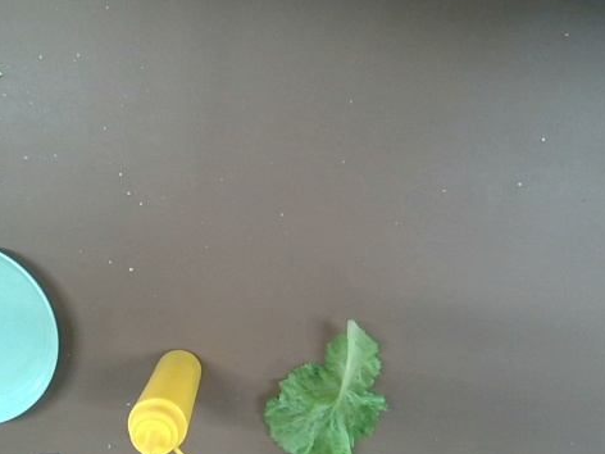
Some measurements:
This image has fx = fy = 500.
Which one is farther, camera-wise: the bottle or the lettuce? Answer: The lettuce
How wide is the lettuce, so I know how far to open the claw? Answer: Roughly 13.8cm
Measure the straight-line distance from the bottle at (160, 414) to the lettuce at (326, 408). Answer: Roughly 19.7cm
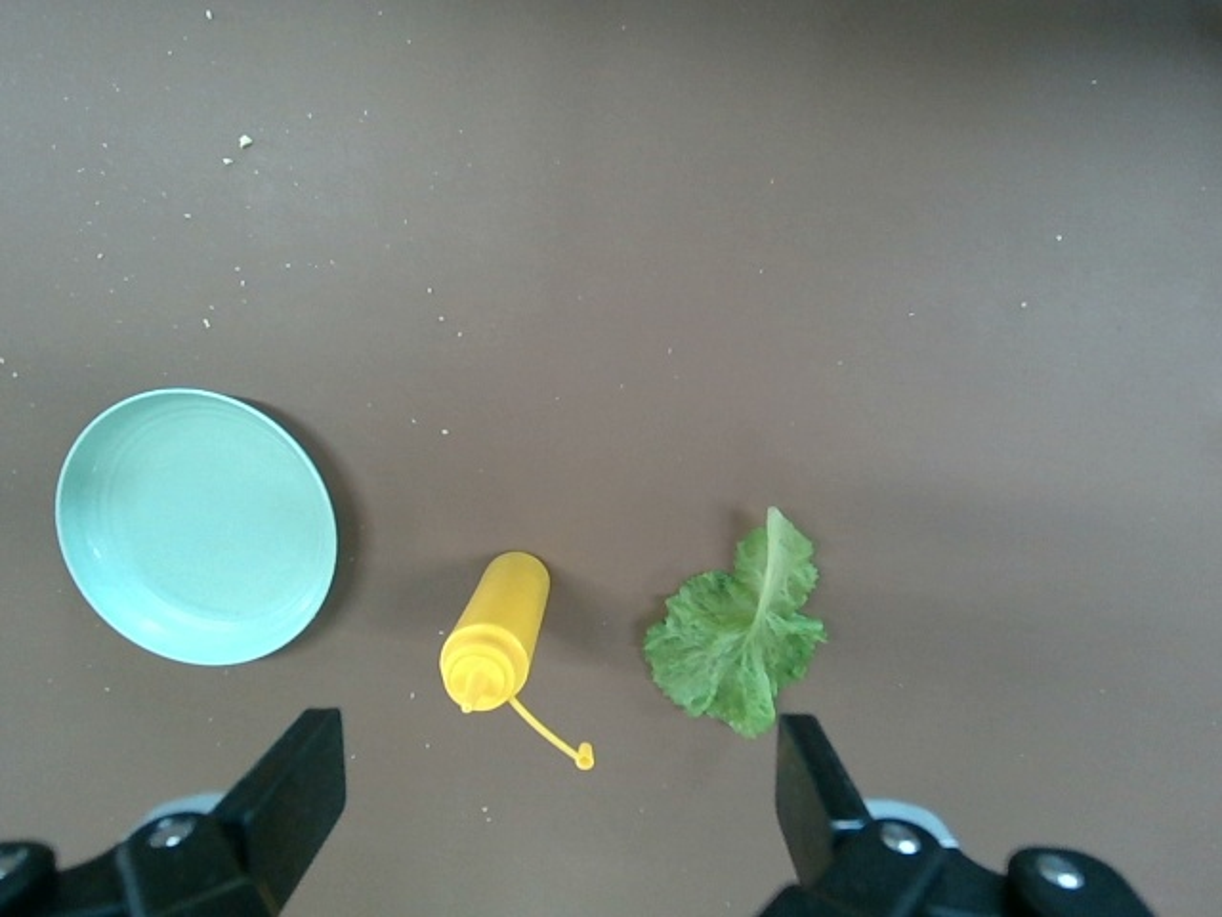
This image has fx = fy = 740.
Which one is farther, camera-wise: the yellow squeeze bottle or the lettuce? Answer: The lettuce
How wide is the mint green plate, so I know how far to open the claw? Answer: Roughly 19.6cm
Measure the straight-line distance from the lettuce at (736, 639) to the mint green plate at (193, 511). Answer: Roughly 39.3cm
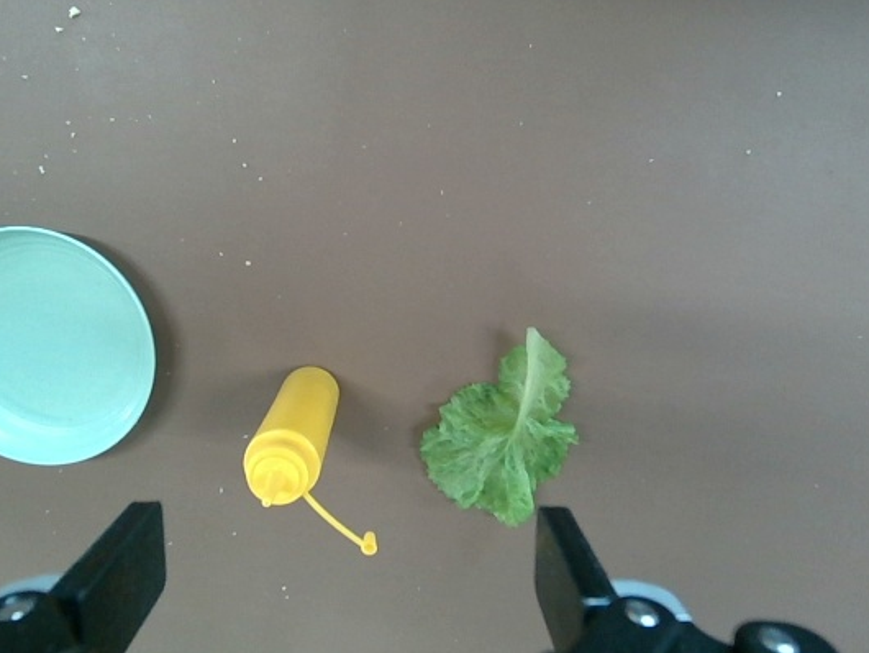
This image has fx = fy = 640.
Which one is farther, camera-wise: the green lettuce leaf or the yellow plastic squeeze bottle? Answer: The green lettuce leaf
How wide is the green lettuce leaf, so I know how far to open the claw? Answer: Roughly 13.9cm
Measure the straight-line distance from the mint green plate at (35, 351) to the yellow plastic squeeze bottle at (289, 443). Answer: Roughly 27.7cm
